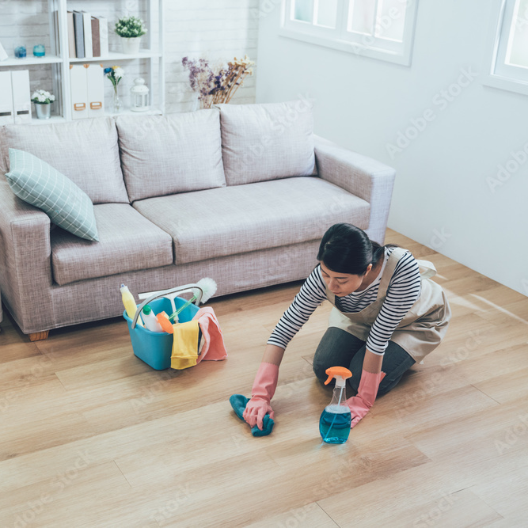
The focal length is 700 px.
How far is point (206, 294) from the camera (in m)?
2.922
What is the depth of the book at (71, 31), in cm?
446.1
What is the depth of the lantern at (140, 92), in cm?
491.0
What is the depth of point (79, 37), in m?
4.490
